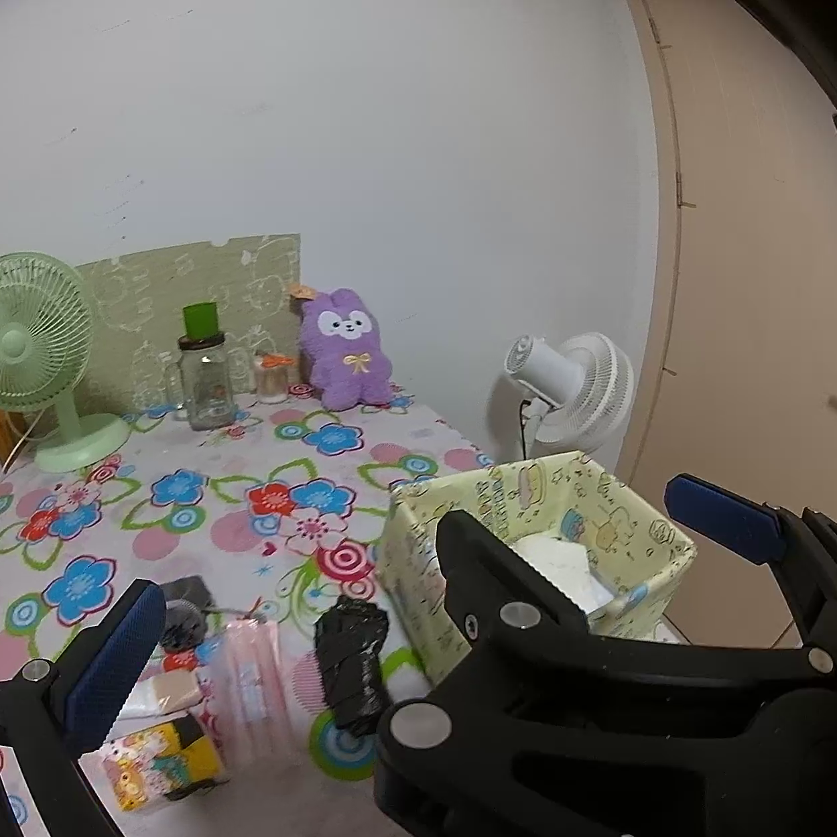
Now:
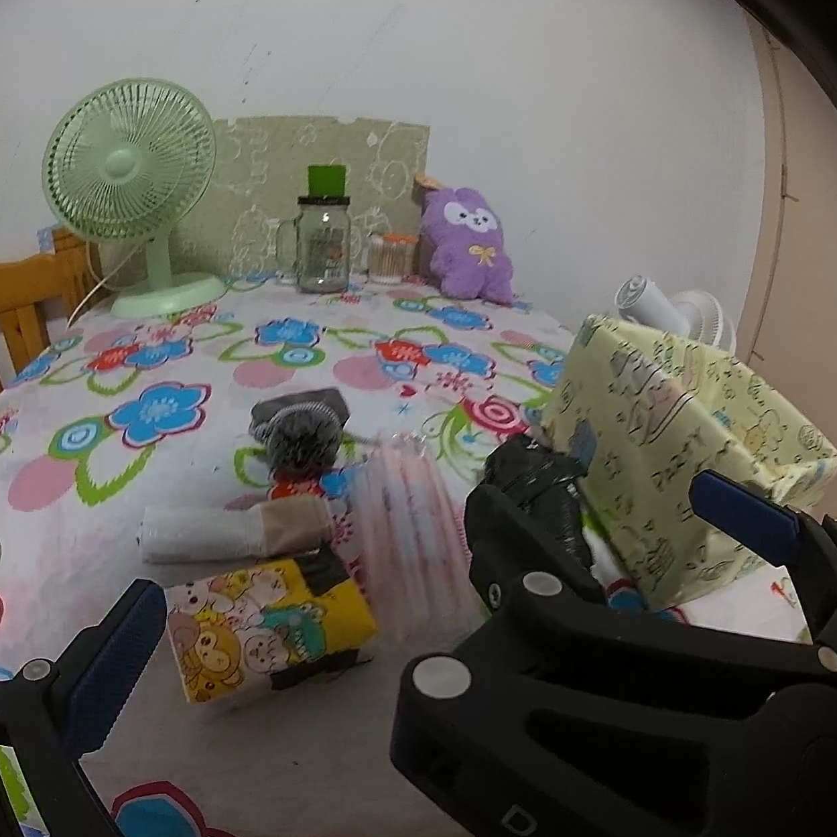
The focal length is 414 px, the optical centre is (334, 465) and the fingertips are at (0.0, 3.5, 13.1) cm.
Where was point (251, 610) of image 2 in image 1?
[148, 758]
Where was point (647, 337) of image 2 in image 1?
[465, 482]
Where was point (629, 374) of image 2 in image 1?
[417, 556]
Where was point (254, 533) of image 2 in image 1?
[149, 703]
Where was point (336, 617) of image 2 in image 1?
[194, 762]
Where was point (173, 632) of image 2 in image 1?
[107, 772]
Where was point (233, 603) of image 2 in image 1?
[138, 753]
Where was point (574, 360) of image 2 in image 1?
[390, 526]
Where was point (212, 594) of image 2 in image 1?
[125, 748]
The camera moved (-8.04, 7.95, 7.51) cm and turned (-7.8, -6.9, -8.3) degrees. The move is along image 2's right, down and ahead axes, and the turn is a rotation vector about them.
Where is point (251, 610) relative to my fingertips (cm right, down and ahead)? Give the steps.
Same point in image 1: (148, 758)
Lens distortion: too large to triangulate
Depth ~ 14.6 cm
Right of the camera ~ -3.1 cm
Down from the camera ~ 5.4 cm
From the fingertips = (right, down, depth) - fingertips = (-3.1, 5.4, 14.6) - (0.0, 3.5, 13.1) = (-3.1, 1.9, 1.5) cm
Between the fingers? no
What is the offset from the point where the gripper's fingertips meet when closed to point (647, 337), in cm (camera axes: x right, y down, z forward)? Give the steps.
Same point in image 1: (465, 482)
Lens distortion: too large to triangulate
Depth ~ 21.6 cm
Right of the camera ~ 21.7 cm
Down from the camera ~ -8.9 cm
From the fingertips = (right, down, depth) - fingertips = (21.7, -8.9, 21.6) - (0.0, 3.5, 13.1) = (21.7, -12.4, 8.5) cm
Between the fingers? no
